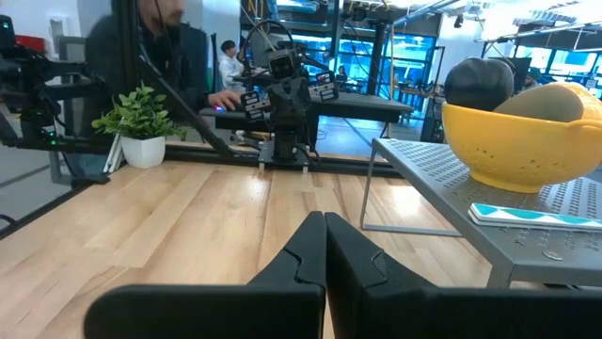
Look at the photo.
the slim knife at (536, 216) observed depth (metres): 0.21
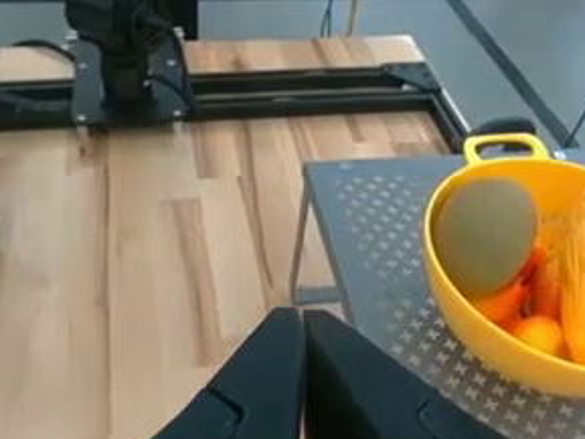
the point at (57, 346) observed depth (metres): 0.53
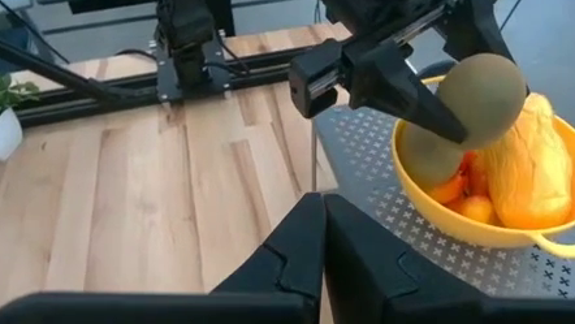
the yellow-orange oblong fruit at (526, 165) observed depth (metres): 0.31
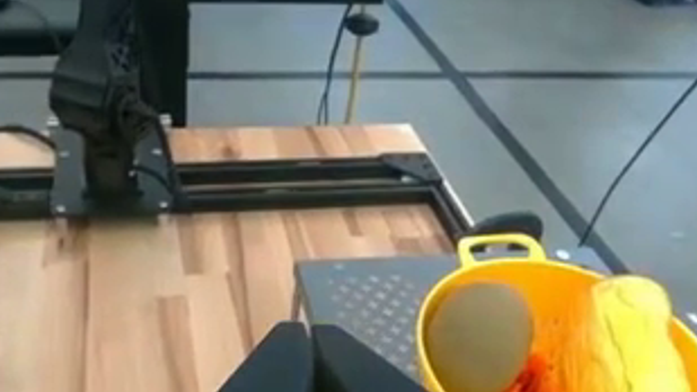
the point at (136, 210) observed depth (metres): 0.76
